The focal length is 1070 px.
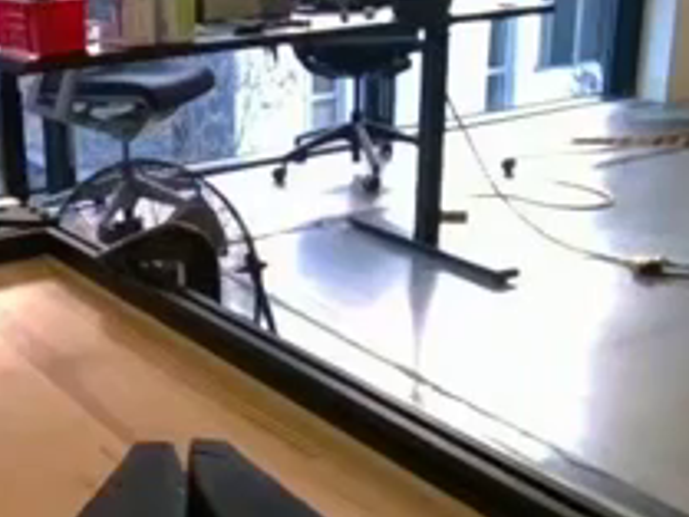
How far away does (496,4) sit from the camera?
12.103 feet

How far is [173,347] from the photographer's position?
0.634 metres

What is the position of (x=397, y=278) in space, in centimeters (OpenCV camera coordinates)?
(14.4, 6.3, 342.6)

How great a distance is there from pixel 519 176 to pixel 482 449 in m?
4.043

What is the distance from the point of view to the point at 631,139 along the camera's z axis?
16.812 feet

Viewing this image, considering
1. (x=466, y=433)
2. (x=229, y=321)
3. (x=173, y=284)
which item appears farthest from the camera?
(x=173, y=284)

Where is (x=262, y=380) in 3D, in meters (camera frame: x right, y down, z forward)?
(-0.046, 0.067, 0.595)

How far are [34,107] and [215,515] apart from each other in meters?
3.307

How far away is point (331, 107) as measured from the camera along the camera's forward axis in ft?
14.204

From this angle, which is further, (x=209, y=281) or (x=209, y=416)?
(x=209, y=281)

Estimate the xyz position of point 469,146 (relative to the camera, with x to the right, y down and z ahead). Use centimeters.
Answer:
(49.2, -46.6, 479.2)

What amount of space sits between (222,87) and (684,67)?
2.544 metres

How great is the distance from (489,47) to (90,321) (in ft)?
15.144

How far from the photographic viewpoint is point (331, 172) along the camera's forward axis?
4.361 m

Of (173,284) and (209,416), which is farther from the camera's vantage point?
(173,284)

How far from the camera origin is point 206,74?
3.492 meters

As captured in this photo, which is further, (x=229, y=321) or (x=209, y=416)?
(x=229, y=321)

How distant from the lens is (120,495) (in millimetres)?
88

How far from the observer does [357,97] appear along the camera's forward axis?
432.7cm

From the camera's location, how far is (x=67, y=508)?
457 mm

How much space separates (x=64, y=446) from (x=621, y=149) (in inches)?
181.81

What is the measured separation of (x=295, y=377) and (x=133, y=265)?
200mm

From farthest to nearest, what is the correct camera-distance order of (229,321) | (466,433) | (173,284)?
1. (173,284)
2. (229,321)
3. (466,433)
